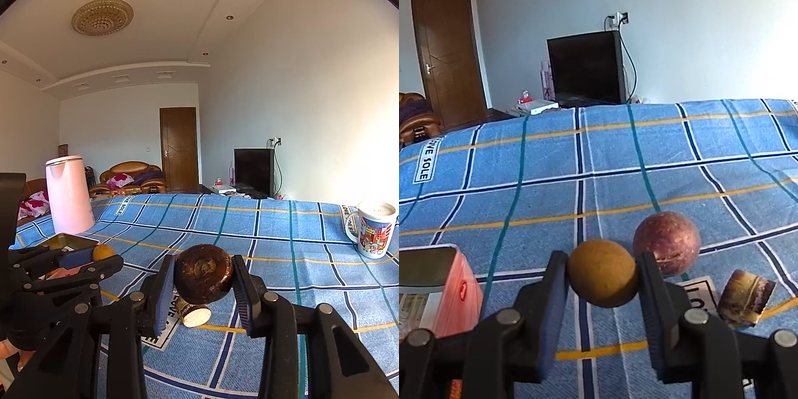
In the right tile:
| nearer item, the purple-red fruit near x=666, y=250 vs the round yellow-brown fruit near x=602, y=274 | The round yellow-brown fruit. |
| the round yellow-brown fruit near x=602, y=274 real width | 2.5 cm. |
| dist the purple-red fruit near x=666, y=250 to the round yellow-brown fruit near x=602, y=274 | 10.2 cm. |
